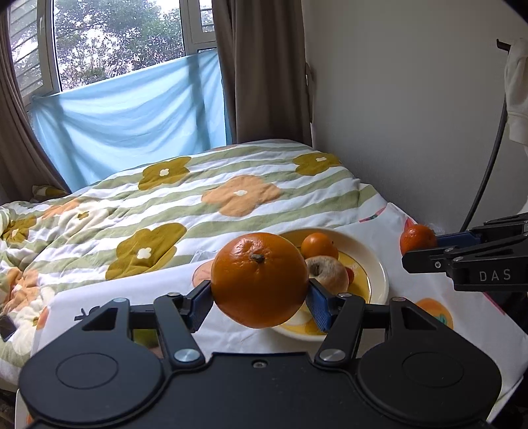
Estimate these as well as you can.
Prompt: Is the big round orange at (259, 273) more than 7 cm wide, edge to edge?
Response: Nope

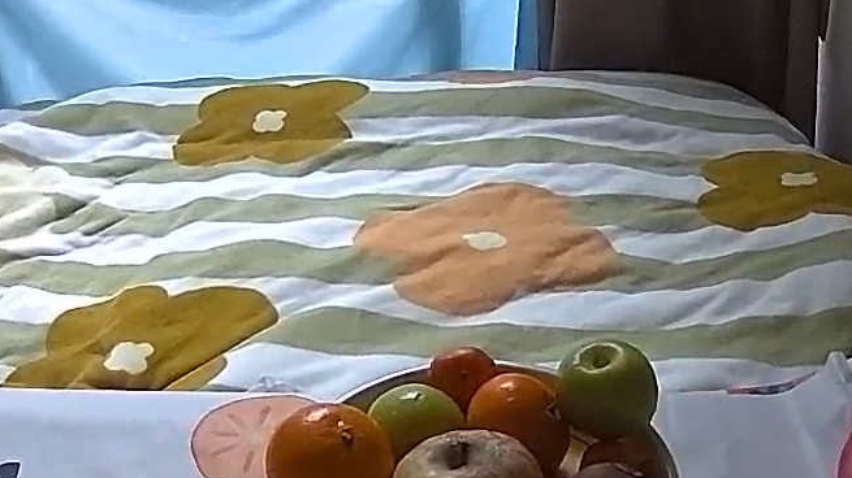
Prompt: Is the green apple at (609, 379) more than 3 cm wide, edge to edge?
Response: Yep

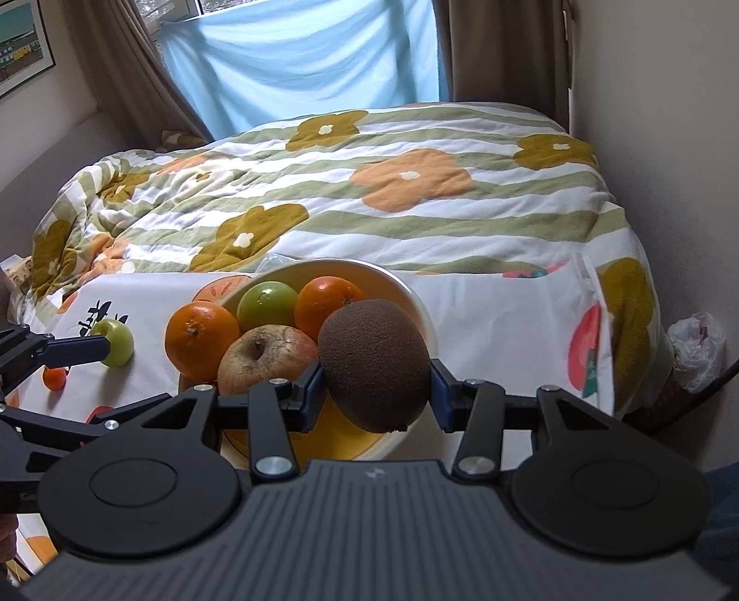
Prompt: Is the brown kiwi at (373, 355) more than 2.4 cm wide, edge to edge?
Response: Yep

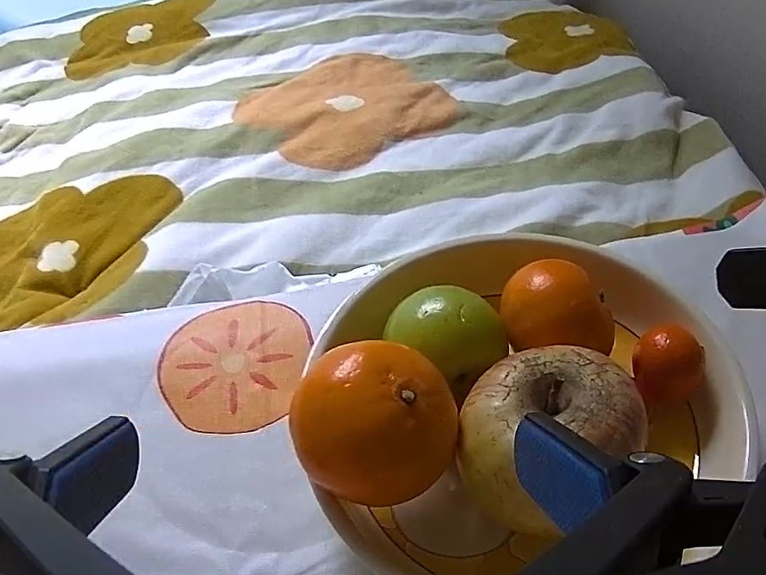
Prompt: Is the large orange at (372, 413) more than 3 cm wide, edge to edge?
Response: Yep

